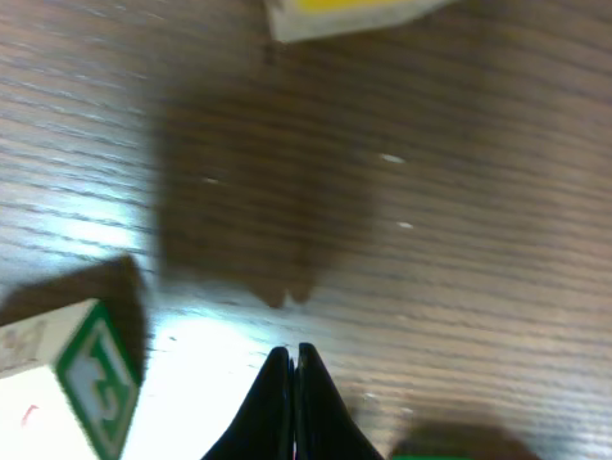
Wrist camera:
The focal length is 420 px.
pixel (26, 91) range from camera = 0.09 m.
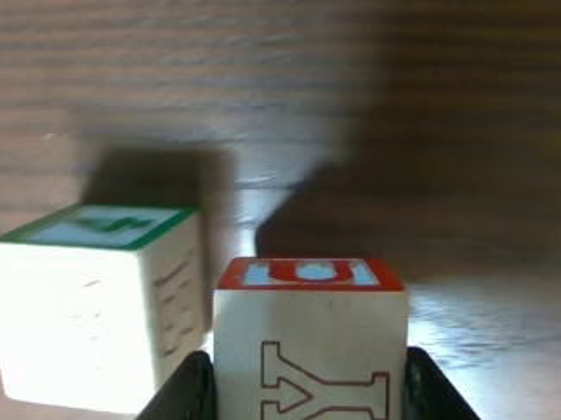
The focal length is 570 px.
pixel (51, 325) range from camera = 0.10 m.
